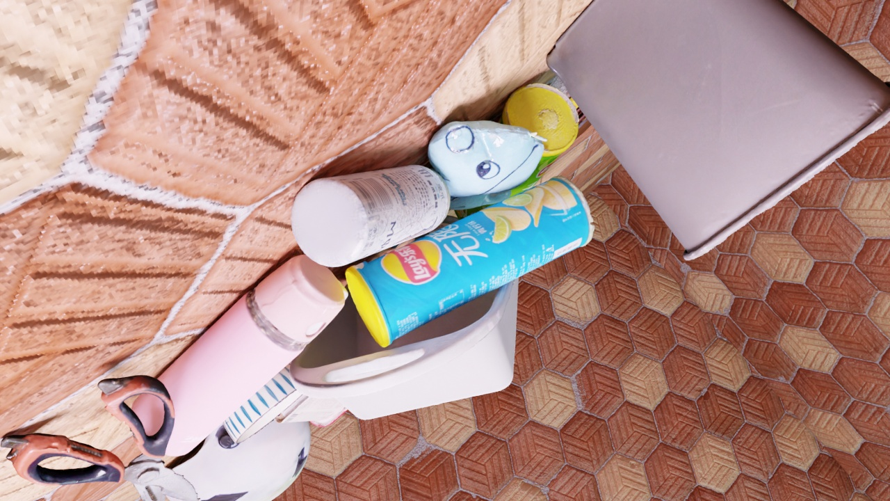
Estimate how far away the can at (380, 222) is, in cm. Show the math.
Edge pixels: (291, 228), (449, 203)
Real span parallel to the image plane ≈ 11.8 cm
Apparent span = √((449 - 291)² + (228 - 203)²) = 160 px
Focal length ≈ 640 px
Depth = focal length × real span / apparent span = 640 × 11.8 / 160 = 47.2 cm
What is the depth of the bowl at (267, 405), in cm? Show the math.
Edge pixels: (230, 437), (292, 382)
Real span parallel to the image plane ≈ 10.1 cm
Apparent span = √((292 - 230)² + (437 - 382)²) = 83 px
Depth = focal length × real span / apparent span = 640 × 10.1 / 83 = 77.9 cm
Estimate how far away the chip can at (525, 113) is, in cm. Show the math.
Edge pixels: (534, 83), (461, 217)
Real span parallel to the image plane ≈ 16.2 cm
Apparent span = √((534 - 461)² + (217 - 83)²) = 153 px
Depth = focal length × real span / apparent span = 640 × 16.2 / 153 = 67.8 cm
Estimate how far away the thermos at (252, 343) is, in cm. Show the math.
Edge pixels: (151, 434), (326, 267)
Real span parallel to the image plane ≈ 20.4 cm
Apparent span = √((326 - 151)² + (434 - 267)²) = 242 px
Depth = focal length × real span / apparent span = 640 × 20.4 / 242 = 54.0 cm
